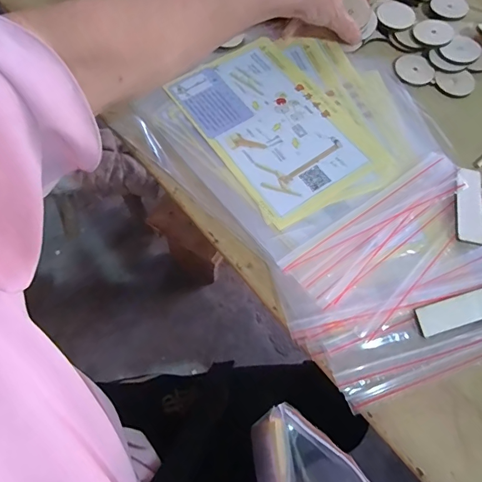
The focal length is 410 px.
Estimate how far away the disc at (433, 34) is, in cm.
46.4
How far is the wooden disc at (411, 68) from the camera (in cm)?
45.5
